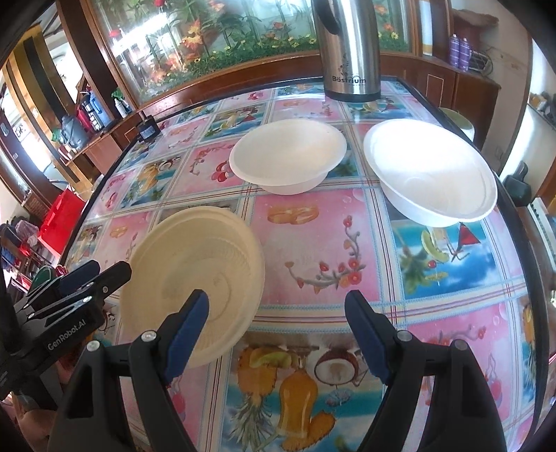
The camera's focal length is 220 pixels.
Judging by depth only, is the cream ribbed bowl at <195, 264> nearer to the viewer than pixel <261, 150>?

yep

Judging by depth only, is pixel <386, 255> nearer to the viewer than pixel <258, 191>?

yep

Judging by depth only, is pixel <110, 313> nearer to the viewer than pixel <412, 314>?

nope

Judging by depth only, is pixel <336, 109> nearer to the viewer than pixel <397, 226>?

nope

Using depth, how far is pixel <397, 226> from the cream ribbed bowl at <195, 264> in cm?

roughly 21.0 cm

Between pixel <412, 314> and pixel <261, 150>, how far is it in cm?

roughly 24.6 cm

